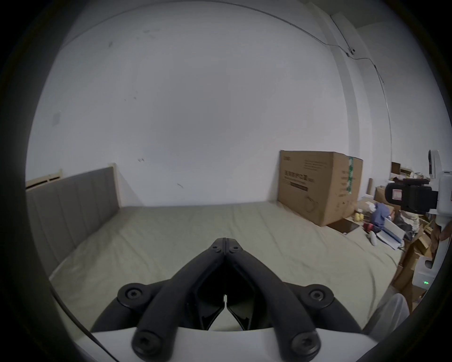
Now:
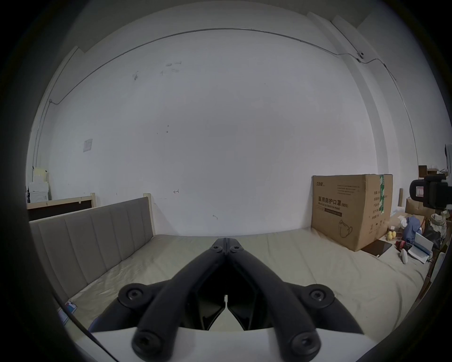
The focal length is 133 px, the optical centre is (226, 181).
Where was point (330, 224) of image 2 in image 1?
[295, 198]
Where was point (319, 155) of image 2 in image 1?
[289, 132]
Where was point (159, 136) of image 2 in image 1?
[127, 103]
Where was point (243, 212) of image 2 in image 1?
[208, 182]
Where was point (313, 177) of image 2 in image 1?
[280, 151]
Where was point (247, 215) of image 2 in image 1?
[213, 184]
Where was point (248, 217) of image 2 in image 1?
[213, 187]
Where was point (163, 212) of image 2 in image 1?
[129, 182]
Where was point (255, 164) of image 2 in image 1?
[223, 133]
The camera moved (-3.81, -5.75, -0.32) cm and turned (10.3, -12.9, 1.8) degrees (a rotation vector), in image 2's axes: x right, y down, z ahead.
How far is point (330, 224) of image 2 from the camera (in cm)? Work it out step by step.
In image 1: (295, 198)
Lens distortion: too large to triangulate
Estimated depth ≈ 81.4 cm
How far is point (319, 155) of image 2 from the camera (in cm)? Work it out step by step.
In image 1: (289, 132)
Lens distortion: too large to triangulate
Estimated depth ≈ 109.2 cm
